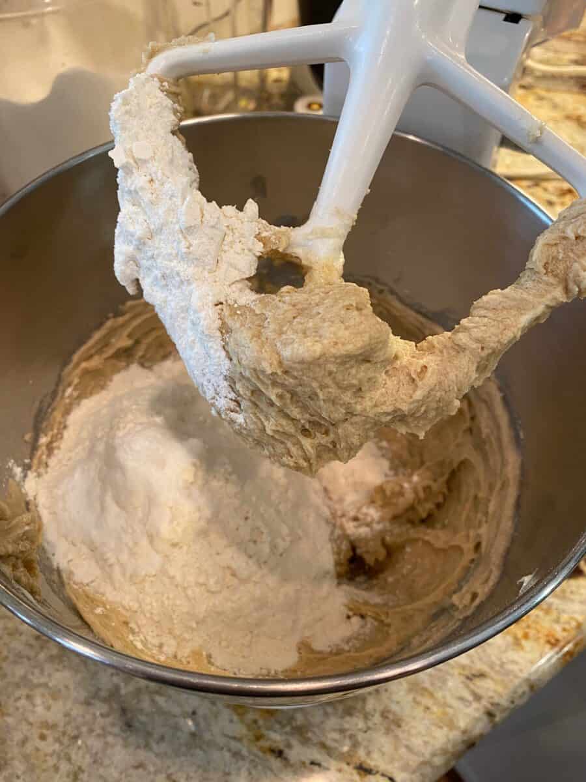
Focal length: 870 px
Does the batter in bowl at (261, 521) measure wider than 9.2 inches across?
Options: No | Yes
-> No
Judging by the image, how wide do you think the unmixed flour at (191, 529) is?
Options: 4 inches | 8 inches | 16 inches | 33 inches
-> 4 inches
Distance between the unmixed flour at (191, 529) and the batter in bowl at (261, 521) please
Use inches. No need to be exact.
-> 1 inch
